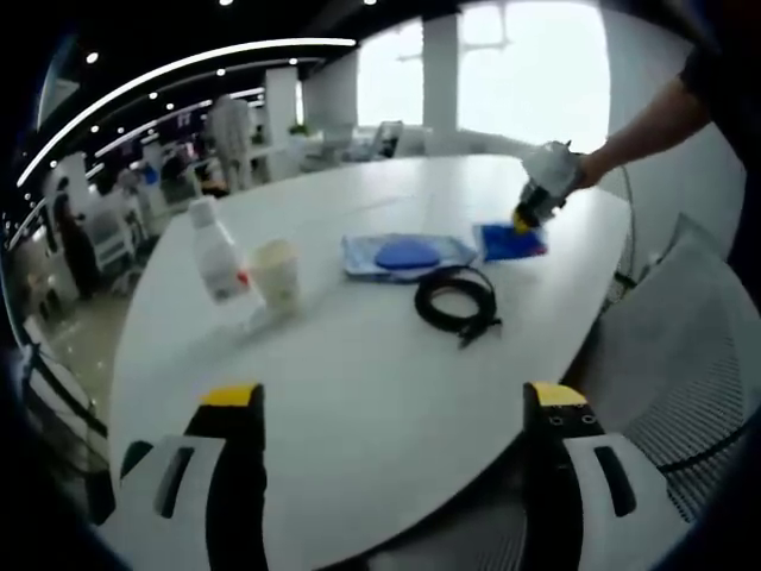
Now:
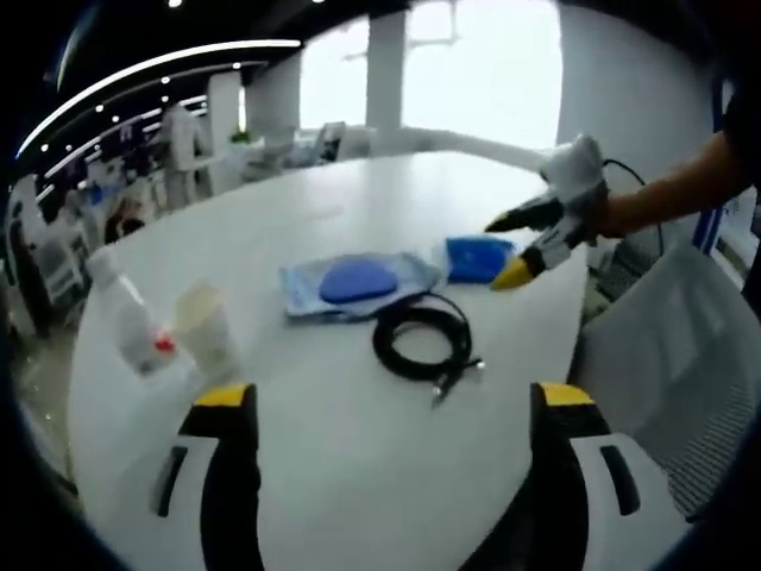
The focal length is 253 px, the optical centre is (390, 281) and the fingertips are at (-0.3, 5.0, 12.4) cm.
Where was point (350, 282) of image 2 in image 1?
[400, 254]
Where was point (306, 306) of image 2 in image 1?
[362, 268]
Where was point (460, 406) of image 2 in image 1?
[481, 355]
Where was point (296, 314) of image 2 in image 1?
[354, 273]
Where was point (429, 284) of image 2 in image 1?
[467, 261]
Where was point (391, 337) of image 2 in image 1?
[430, 297]
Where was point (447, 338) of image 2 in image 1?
[476, 301]
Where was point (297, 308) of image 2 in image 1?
[355, 269]
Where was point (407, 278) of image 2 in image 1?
[448, 255]
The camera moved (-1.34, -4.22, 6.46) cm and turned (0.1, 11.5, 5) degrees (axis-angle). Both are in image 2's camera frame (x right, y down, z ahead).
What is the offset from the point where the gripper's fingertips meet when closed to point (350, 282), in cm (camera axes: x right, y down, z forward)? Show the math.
Same point in image 1: (400, 254)
Lens distortion: small
Without the rotation = (400, 254) rotated by (-0.1, -11.5, -5) degrees = (346, 256)
Shift in y = 256 − 282 = -26 px
Pixels from centre = 256 − 281 = -25 px
Depth = (focal length × move down − pixels from centre × move ahead) ÷ shift = (253 × (-4.22) − (-25) × 6.46) ÷ (-26) = (-1067.66 − (-161.5)) ÷ (-26) = -906.16 ÷ (-26) = 34.9 cm
Right of the camera ≈ -5.7 cm
Down from the camera ≈ 0.2 cm
From the fingertips = (right, down, depth) − fingertips = (-5.7, 0.2, 34.9) − (-0.3, 5.0, 12.4) = (-5.4, -4.8, 22.5) cm
If I closed now, would that point be between the fingertips? no
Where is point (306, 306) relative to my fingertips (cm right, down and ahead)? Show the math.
Same point in image 1: (362, 268)
Lens distortion: small
Without the rotation = (362, 268) rotated by (-0.1, -11.5, -5) degrees = (308, 273)
Shift in y = 273 − 306 = -33 px
Pixels from centre = 273 − 281 = -8 px
Depth = (focal length × move down − pixels from centre × move ahead) ÷ shift = (253 × (-4.22) − (-8) × 6.46) ÷ (-33) = (-1067.66 − (-51.68)) ÷ (-33) = -1015.98 ÷ (-33) = 30.8 cm
Right of the camera ≈ -10.8 cm
Down from the camera ≈ 3.1 cm
From the fingertips = (right, down, depth) − fingertips = (-10.8, 3.1, 30.8) − (-0.3, 5.0, 12.4) = (-10.5, -1.9, 18.4) cm
If I closed now, would that point be between the fingertips? no
